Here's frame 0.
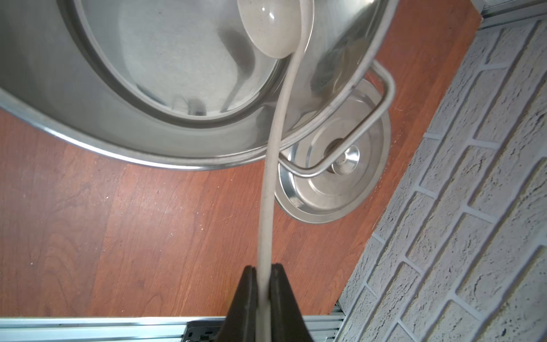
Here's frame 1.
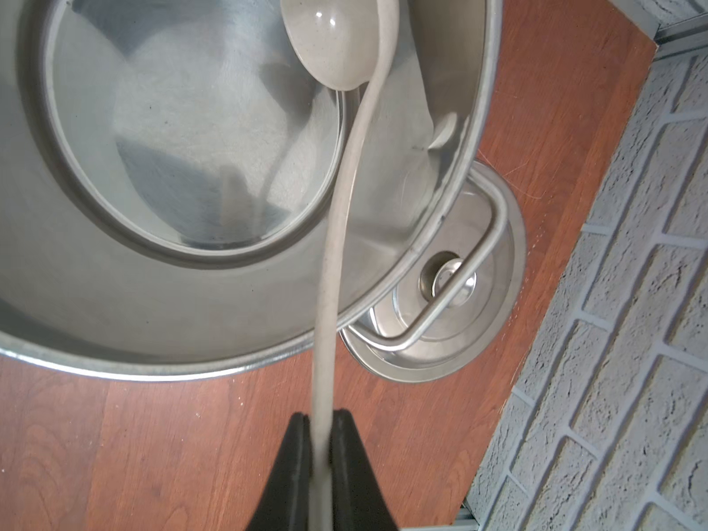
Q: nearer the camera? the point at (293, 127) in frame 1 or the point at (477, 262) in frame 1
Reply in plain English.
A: The point at (477, 262) in frame 1 is the nearer one.
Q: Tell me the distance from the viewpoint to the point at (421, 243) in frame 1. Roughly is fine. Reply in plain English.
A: 15 centimetres, roughly.
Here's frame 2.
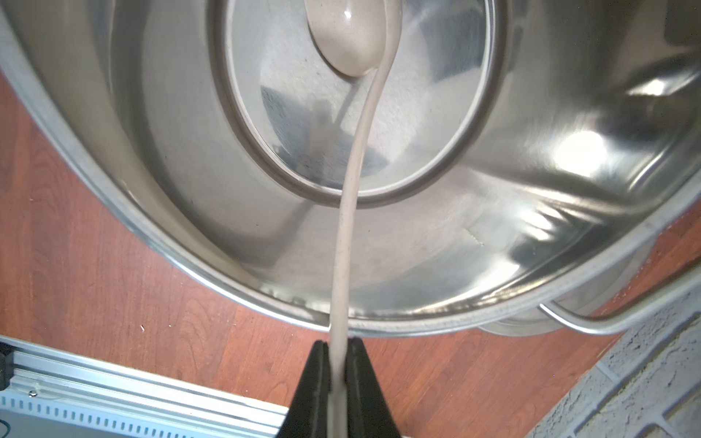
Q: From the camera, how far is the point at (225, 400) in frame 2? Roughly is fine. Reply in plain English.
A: About 36 centimetres from the camera.
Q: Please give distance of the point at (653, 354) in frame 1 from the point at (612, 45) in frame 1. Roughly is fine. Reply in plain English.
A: Straight line: 35 centimetres.
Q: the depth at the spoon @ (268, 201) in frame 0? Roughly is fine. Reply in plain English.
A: Somewhere near 9 centimetres.
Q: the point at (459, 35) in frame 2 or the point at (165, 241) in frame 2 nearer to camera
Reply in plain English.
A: The point at (165, 241) in frame 2, I think.
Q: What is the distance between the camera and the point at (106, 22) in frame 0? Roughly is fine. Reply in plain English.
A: 21 centimetres.
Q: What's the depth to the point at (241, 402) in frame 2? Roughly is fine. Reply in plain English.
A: Roughly 37 centimetres.
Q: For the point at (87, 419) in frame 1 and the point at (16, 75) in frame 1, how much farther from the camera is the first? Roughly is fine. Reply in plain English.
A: 8 centimetres behind.
